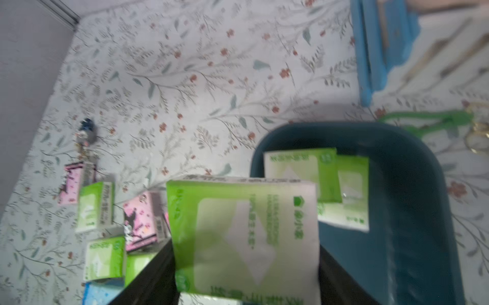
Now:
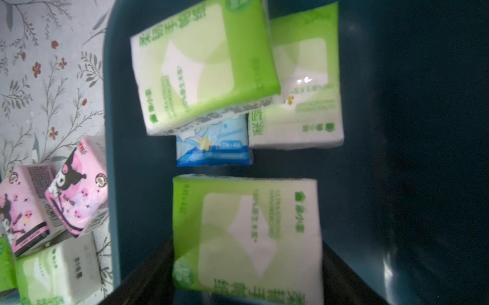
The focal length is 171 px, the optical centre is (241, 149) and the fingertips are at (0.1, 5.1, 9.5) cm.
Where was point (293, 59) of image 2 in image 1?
[344, 180]
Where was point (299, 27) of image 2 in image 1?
[348, 164]
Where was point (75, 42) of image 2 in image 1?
[195, 118]
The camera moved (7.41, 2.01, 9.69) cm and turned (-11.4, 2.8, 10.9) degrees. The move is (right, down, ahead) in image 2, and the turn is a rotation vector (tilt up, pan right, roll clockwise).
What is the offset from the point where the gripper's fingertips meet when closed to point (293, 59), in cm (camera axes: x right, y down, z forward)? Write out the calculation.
Match in image 1: (344, 180)
Lens distortion: small, but non-square pixels can throw off triangulation
Estimated depth ≈ 9.3 cm
Right of the camera ≈ 2.8 cm
Down from the camera ≈ -4.6 cm
From the fingertips = (right, down, depth) - fingertips = (2.8, -4.6, 9.3) - (0.1, 5.1, 9.5) = (2.7, -9.7, -0.2) cm
Would closing now pinch that exact spot? no
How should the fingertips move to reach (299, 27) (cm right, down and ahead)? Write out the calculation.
Match in image 1: (348, 164)
Lens distortion: small, but non-square pixels can throw off triangulation
Estimated depth ≈ 9.4 cm
Right of the camera ≈ 3.2 cm
Down from the camera ≈ -6.2 cm
From the fingertips = (right, down, depth) - fingertips = (3.2, -6.2, 9.4) - (0.1, 5.1, 9.5) = (3.1, -11.3, -0.1) cm
Would closing now pinch that exact spot? no
